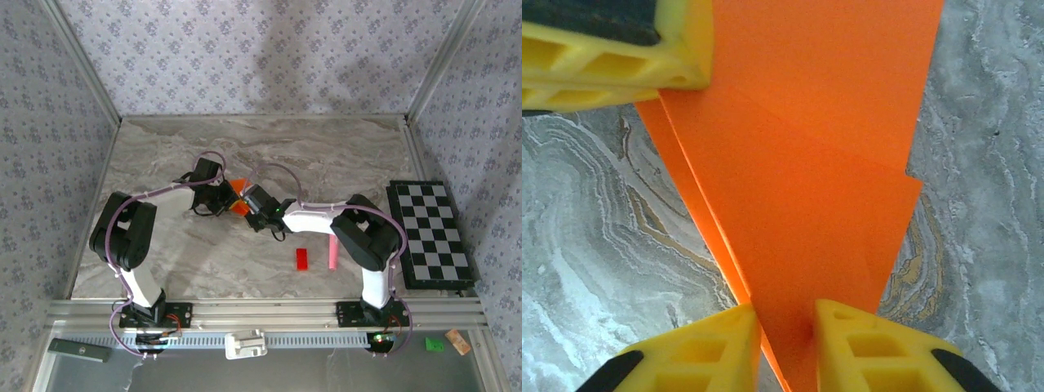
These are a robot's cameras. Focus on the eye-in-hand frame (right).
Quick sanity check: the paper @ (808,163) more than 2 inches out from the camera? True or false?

True

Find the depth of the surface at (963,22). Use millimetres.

119 millimetres

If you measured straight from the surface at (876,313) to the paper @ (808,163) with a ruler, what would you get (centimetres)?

5.4 centimetres

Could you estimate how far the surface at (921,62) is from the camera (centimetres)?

11.5 centimetres

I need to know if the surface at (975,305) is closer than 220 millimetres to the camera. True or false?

True

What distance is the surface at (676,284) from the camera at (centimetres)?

10.5 centimetres

